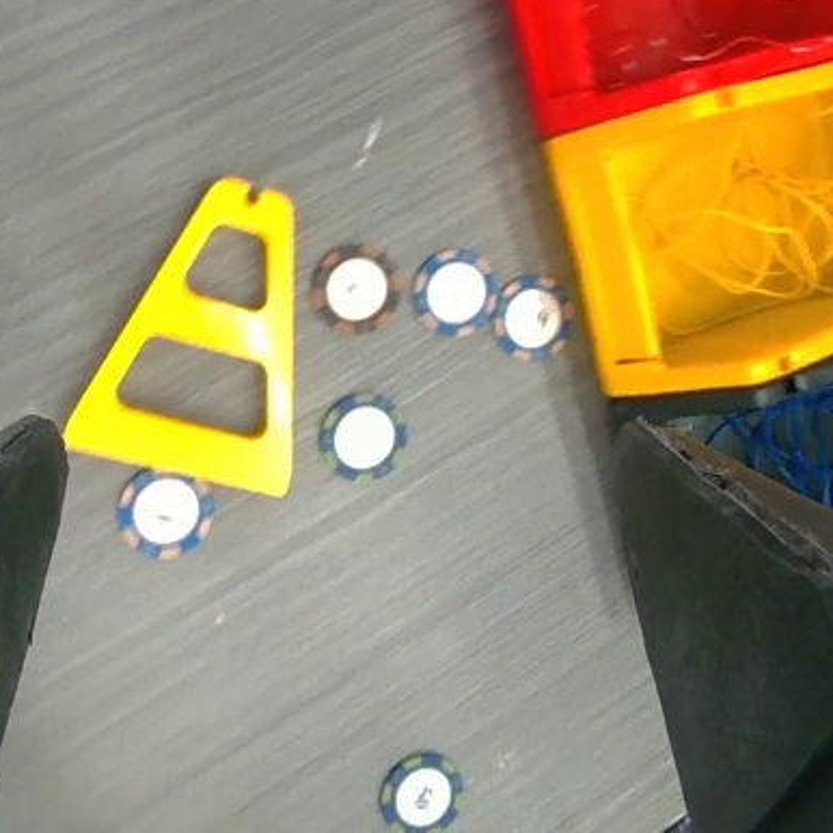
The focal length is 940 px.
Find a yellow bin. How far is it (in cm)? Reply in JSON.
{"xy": [771, 206], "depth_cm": 47.2}
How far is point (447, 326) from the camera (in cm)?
43.4
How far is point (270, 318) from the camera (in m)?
0.400
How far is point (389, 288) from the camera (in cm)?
42.6
